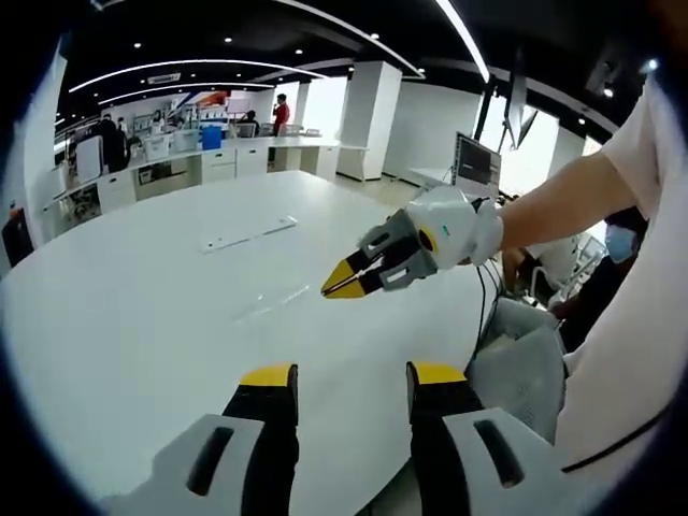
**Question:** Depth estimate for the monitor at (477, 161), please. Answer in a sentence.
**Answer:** The camera sees the monitor at (477, 161) at a depth of 78.0 cm.

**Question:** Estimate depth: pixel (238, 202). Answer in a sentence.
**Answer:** Relative to the camera, pixel (238, 202) sits at a depth of 74.1 cm.

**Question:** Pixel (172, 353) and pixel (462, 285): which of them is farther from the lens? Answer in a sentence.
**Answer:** Between pixel (172, 353) and pixel (462, 285), the greater distance from the camera belongs to pixel (462, 285).

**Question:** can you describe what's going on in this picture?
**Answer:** someone is holding a gripper with pointed tips over a big white table in an office-like room, with other people in the background.

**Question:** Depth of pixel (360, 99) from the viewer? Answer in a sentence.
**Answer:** Along the camera's viewing axis, pixel (360, 99) is 349.1 cm out.

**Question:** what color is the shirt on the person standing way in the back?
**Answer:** red

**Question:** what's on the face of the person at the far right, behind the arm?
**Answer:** a face mask

